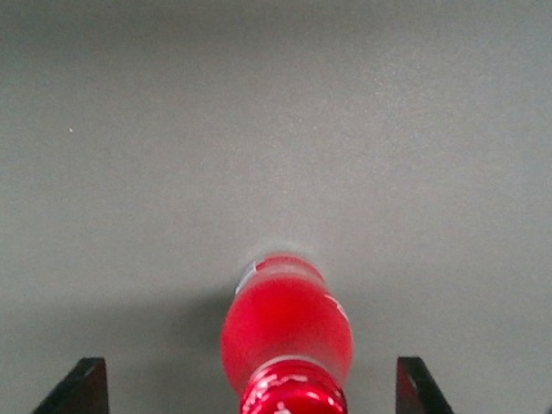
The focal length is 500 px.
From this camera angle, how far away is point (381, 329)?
0.30m

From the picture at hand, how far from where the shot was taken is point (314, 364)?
12.0 centimetres

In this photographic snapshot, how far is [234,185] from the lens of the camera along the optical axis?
11.58 inches

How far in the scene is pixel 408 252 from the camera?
299mm

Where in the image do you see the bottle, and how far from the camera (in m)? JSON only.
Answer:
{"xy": [288, 382], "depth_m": 0.113}

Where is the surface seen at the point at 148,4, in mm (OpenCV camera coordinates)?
(-75, -120, 290)

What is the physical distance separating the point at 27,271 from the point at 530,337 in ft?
1.00

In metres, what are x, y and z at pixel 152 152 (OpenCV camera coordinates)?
(-0.073, -0.032, 0.292)

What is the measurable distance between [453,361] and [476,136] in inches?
5.41

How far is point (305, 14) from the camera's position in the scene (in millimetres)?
294

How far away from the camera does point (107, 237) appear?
0.29 meters

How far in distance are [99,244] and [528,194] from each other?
0.26 meters

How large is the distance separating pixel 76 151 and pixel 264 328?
18.5 cm

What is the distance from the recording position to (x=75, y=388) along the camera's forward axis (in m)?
0.12

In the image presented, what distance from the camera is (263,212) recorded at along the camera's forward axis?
29.5 centimetres
